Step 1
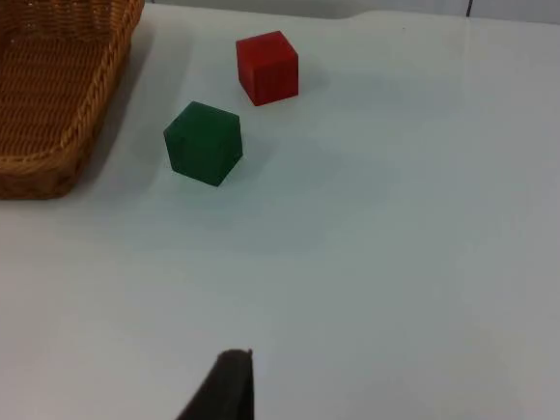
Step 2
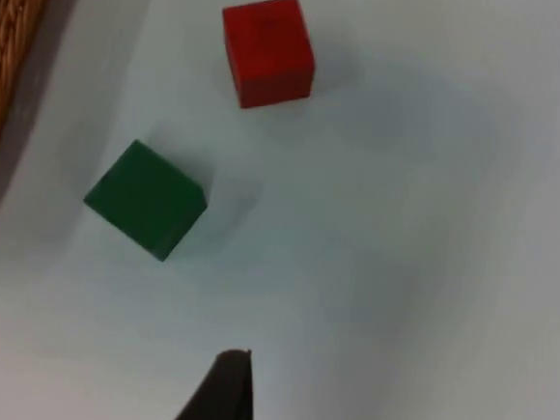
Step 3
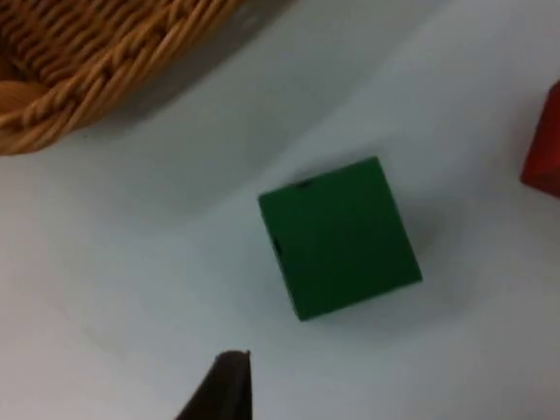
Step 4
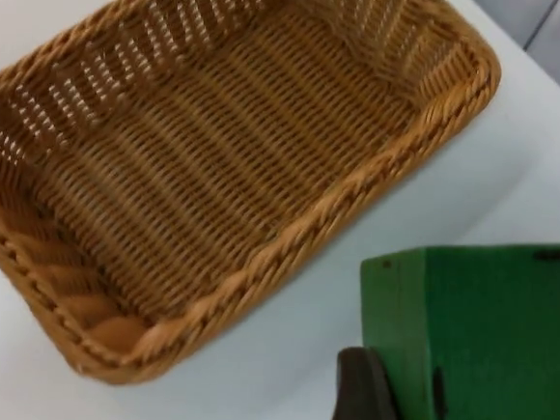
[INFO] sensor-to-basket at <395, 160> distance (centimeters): 32.6
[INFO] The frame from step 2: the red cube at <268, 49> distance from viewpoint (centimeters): 37.0
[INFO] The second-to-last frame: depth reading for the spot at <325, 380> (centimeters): 25.9
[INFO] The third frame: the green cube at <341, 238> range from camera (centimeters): 22.1
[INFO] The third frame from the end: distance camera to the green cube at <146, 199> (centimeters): 34.5
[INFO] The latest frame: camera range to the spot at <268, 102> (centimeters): 40.1
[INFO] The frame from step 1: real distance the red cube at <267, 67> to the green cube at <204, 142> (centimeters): 12.1
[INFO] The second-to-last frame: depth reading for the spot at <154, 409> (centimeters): 25.5
